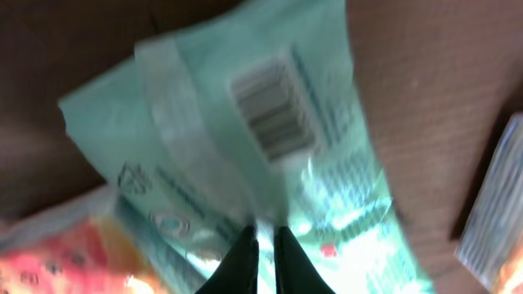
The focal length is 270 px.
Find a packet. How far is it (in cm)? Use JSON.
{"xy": [218, 126], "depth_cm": 7.4}
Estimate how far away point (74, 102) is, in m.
0.078
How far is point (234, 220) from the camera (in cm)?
8.8
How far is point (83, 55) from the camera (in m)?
0.074
